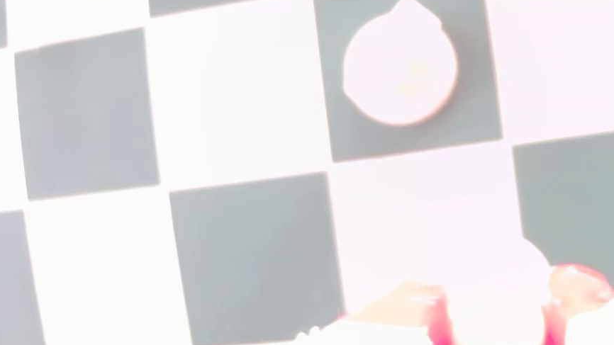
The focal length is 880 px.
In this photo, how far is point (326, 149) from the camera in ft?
0.59

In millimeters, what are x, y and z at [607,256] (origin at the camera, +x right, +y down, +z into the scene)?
(61, 18, 172)

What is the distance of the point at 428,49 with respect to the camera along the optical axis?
0.17 meters

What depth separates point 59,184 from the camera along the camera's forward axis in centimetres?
19.0

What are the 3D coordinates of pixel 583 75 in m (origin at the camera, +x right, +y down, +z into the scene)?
(0.056, -0.020, 0.171)

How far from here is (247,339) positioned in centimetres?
18.5

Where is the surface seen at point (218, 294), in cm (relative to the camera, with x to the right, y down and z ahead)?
(-2.0, 2.6, 18.5)

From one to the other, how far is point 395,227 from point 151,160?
2.13 inches

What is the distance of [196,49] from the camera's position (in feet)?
0.60

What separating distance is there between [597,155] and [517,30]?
3.0cm

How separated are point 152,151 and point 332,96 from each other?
4.1cm

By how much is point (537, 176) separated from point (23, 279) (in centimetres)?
11.9

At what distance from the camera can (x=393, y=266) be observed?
0.18 metres

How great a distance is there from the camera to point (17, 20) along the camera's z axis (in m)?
0.19

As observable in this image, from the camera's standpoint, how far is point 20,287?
0.19 m

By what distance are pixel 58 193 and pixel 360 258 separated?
7.0 cm

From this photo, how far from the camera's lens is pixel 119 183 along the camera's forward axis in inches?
7.38
